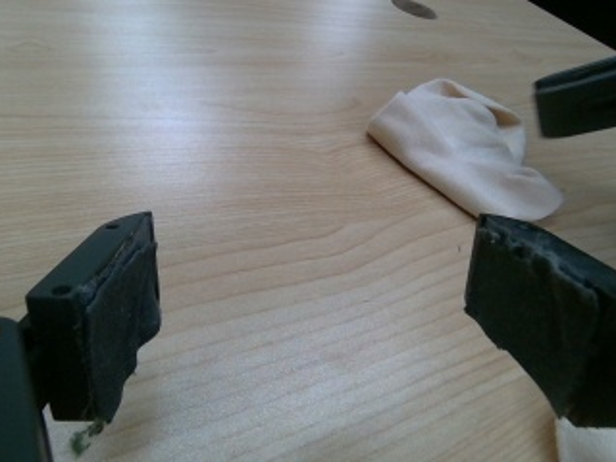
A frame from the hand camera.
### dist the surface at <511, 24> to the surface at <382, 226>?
Roughly 42.6cm.

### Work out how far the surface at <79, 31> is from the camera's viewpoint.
Roughly 22.8cm.

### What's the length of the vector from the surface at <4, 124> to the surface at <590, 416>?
Roughly 20.9cm.

